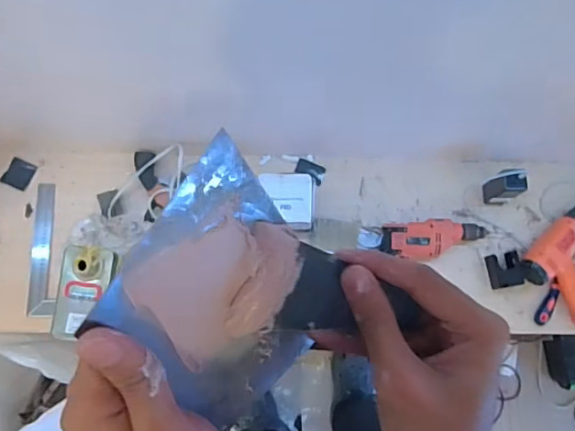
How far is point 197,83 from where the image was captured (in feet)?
3.92

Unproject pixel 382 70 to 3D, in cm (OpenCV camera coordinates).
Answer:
(21.5, -32.6, 116.7)

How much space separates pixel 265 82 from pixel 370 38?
10.00 inches

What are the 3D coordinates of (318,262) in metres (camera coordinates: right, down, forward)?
(0.016, 0.024, 0.263)

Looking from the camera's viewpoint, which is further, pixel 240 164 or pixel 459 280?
pixel 459 280

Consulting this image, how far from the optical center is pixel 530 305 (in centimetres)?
117.6

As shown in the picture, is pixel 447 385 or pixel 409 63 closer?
pixel 447 385

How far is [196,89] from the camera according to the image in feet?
3.93

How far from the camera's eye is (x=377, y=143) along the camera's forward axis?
121.8 centimetres

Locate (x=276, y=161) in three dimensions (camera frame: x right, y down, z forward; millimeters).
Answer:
(-25, -128, 1248)

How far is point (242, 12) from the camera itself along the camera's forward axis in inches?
45.17

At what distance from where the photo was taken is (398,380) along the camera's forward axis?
0.24 meters

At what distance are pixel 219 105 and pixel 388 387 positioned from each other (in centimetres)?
104.7

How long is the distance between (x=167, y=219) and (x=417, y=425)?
14.7 cm

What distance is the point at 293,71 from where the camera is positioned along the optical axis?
46.71 inches

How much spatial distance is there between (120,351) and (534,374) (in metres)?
2.08

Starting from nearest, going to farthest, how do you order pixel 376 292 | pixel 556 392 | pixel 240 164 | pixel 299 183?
pixel 240 164 < pixel 376 292 < pixel 299 183 < pixel 556 392

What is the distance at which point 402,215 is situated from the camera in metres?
1.23

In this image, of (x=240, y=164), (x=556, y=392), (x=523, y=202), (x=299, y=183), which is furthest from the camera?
(x=556, y=392)

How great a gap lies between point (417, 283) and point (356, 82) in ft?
3.25

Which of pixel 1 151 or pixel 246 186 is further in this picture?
pixel 1 151

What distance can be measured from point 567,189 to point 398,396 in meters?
1.15

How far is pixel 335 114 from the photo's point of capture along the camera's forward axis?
1.21m
